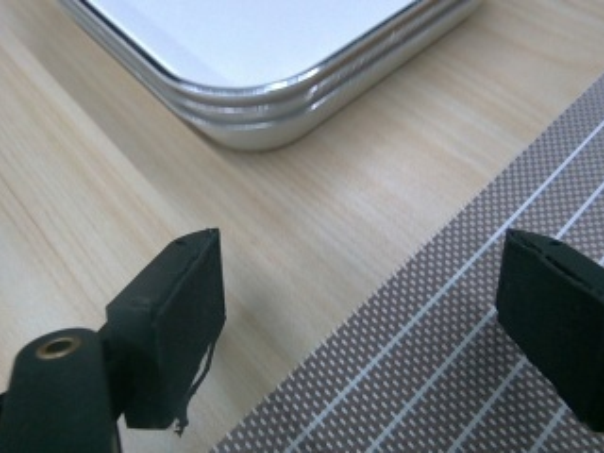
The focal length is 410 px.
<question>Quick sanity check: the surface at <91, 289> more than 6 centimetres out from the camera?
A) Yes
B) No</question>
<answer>A) Yes</answer>
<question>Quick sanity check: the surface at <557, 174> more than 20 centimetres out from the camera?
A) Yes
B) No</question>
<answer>B) No</answer>
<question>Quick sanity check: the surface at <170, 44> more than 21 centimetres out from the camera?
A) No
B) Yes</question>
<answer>A) No</answer>
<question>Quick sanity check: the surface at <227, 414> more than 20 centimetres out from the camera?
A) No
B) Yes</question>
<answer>A) No</answer>
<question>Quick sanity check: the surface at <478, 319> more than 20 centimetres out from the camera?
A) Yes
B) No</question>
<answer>B) No</answer>
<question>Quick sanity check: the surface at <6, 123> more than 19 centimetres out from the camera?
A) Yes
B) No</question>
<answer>B) No</answer>
